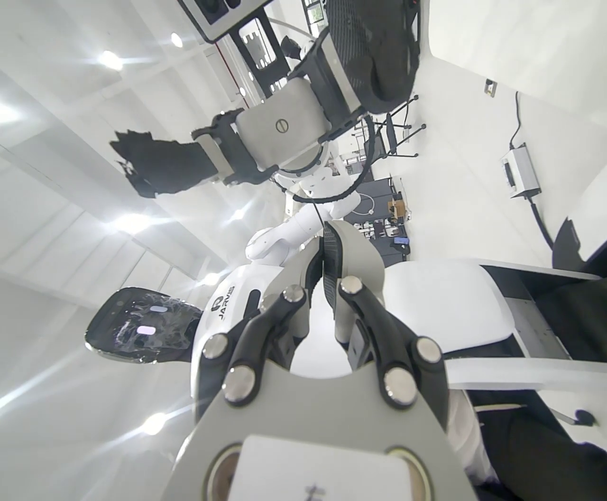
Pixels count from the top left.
[request] Find the depth of the spot at pixel (483,148). [millimeters]
[reply] 1518
[request] Camera-to-spot at pixel (358,51) range? [millimeters]
[reply] 91
[request] Is the spot at pixel (492,339) less than 200 mm away from where the picture was taken? Answer yes or no.
[reply] No
[request] what is distance of the spot at pixel (522,296) to the camera
[millimeters]
[reply] 579
